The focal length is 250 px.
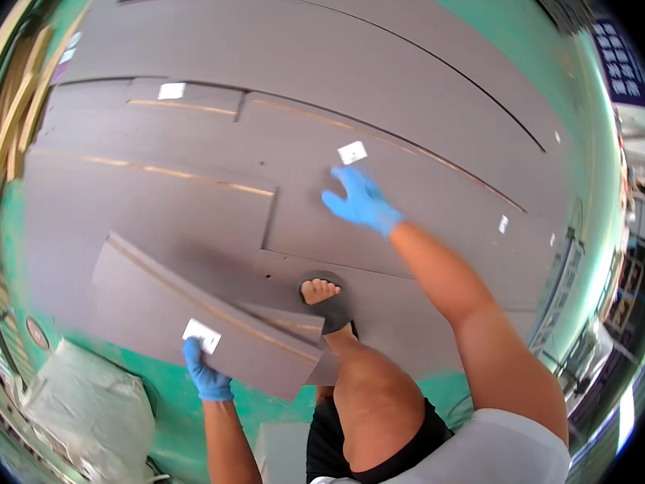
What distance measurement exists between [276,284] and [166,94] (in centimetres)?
55.5

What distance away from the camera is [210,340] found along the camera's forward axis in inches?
14.43

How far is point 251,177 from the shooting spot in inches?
20.46

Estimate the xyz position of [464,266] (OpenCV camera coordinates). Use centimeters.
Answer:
(22.5, 3.8, 34.2)

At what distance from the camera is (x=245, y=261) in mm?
553

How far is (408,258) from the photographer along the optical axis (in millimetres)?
396

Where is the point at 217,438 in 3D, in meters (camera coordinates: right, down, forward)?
(-0.181, 0.356, 0.309)

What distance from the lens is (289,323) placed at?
0.415 meters

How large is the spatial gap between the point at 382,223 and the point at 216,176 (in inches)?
14.47

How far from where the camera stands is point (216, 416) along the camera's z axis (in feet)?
1.089

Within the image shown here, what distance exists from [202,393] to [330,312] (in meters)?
0.334

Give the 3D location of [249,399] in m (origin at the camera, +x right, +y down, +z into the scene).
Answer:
(-0.403, 0.909, 1.170)

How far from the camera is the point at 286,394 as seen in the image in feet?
1.287

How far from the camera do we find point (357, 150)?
0.564 m

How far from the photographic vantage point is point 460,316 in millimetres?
307

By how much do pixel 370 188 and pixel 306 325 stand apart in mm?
278

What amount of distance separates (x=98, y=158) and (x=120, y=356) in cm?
120.6
